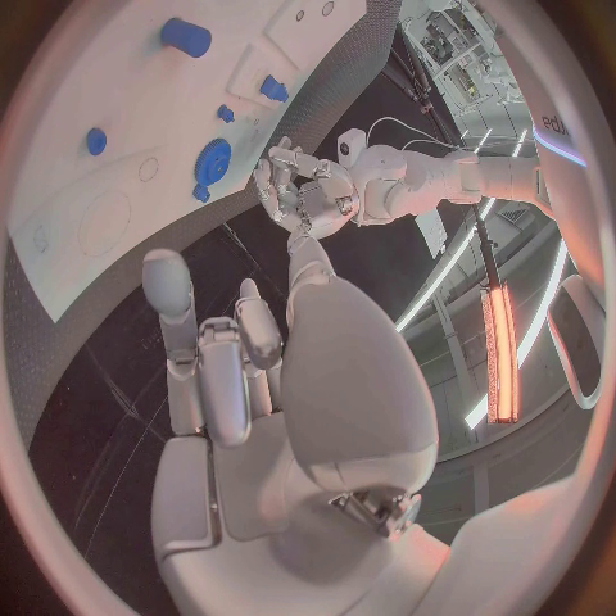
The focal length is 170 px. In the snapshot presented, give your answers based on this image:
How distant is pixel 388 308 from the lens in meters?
1.070

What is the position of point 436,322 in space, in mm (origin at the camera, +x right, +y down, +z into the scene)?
(2281, 211, 2406)

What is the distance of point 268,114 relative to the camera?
21.9 cm

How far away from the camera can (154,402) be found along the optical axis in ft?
1.593

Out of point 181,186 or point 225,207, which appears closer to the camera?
point 181,186

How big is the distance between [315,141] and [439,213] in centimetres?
101.5

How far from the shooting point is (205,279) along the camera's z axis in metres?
0.775

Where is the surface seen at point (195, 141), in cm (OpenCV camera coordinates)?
(-12.6, -15.7, 14.5)

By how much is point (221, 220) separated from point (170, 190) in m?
0.217

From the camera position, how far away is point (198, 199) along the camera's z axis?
8.33 inches

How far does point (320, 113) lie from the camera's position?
0.361 meters

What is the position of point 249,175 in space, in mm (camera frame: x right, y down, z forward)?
(-118, -237, 335)

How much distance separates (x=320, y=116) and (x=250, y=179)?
0.257 meters

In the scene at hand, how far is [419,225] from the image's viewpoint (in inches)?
38.35

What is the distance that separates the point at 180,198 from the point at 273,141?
9.21 inches

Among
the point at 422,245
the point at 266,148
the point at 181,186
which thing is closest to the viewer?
the point at 181,186

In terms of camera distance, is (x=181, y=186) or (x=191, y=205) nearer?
(x=181, y=186)

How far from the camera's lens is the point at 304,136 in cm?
41.6

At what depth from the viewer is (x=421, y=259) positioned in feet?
3.268

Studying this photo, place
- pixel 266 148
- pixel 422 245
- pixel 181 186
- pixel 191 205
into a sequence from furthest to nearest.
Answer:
1. pixel 422 245
2. pixel 266 148
3. pixel 191 205
4. pixel 181 186

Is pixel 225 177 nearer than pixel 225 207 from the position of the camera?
Yes

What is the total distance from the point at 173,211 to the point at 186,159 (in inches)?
2.70

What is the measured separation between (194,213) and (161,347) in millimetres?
553
